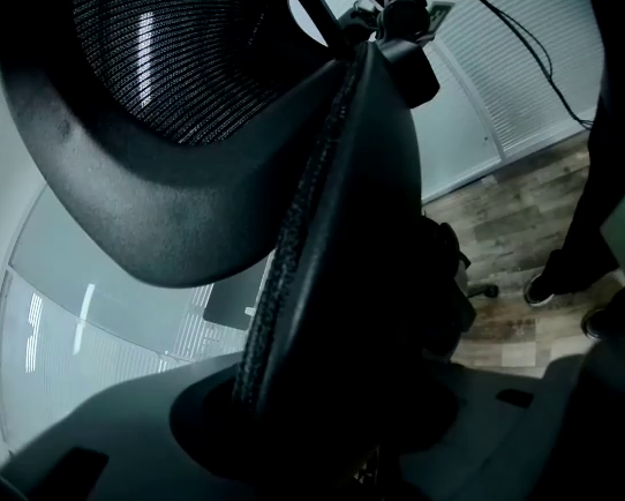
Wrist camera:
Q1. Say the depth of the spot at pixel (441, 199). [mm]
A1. 1039

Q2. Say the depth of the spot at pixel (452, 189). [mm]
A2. 974

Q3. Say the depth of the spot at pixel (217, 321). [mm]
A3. 780

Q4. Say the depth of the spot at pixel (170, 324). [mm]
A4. 690

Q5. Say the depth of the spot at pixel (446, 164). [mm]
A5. 874

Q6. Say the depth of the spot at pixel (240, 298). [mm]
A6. 899

